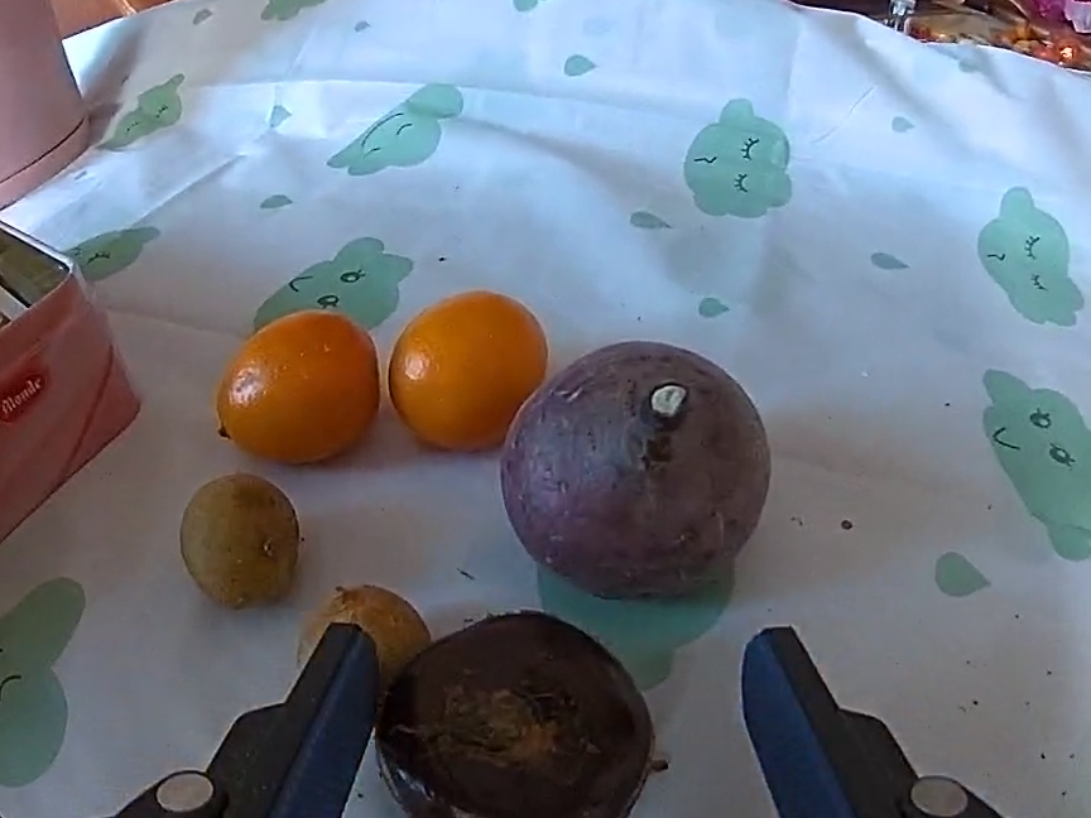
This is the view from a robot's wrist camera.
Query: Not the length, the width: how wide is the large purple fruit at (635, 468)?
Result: Roughly 5 cm.
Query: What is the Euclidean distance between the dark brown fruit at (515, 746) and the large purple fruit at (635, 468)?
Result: Roughly 5 cm.
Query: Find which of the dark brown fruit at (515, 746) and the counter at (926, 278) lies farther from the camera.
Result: The counter.
